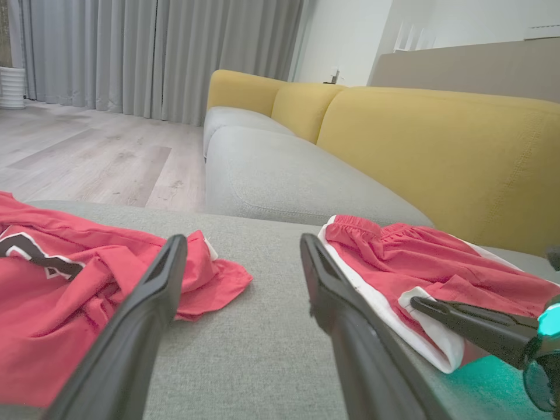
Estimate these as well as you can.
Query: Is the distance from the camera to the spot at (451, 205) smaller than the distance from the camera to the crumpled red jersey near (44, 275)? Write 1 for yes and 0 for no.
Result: 0
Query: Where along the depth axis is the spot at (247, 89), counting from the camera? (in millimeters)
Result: 2681
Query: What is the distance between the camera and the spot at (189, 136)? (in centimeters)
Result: 278.8
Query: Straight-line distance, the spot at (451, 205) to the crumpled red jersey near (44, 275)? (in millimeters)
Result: 887
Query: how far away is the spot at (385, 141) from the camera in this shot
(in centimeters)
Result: 111.9
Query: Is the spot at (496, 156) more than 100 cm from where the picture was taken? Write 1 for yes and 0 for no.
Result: 0
